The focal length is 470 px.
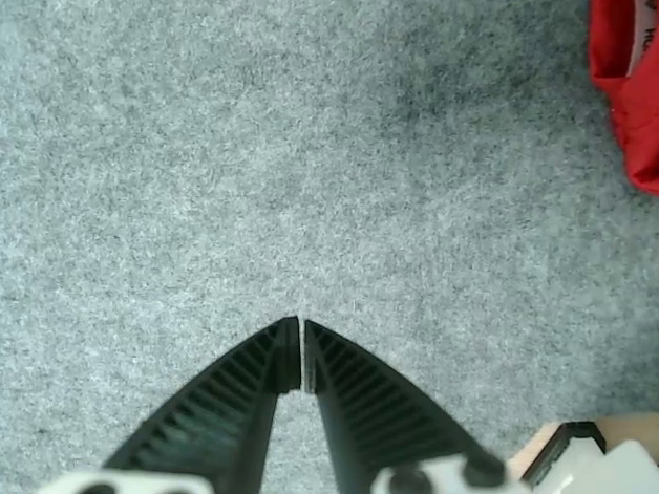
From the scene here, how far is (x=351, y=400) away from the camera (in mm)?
99

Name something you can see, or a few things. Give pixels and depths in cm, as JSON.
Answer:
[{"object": "red shirt", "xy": [629, 91], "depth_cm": 16.4}]

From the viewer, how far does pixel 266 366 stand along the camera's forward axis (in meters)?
0.109

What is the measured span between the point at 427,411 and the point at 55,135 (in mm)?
212

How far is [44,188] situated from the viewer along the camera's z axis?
8.98 inches

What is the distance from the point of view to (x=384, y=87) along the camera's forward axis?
0.638 feet

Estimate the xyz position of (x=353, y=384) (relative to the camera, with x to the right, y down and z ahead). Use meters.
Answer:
(0.005, 0.030, 0.104)

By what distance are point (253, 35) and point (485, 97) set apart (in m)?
0.098

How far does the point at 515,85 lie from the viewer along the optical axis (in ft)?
0.615

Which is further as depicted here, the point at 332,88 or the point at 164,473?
the point at 332,88

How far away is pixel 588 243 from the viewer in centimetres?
19.9

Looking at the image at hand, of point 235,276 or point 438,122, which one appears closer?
point 438,122

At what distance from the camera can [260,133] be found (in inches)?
8.13

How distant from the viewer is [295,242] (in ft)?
0.713

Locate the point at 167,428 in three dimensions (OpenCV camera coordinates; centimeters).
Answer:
(-3.0, 3.4, 8.8)

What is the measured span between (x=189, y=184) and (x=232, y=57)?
5.9 cm

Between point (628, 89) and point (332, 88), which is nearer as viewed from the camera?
point (628, 89)

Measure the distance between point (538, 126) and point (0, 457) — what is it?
1.106 ft
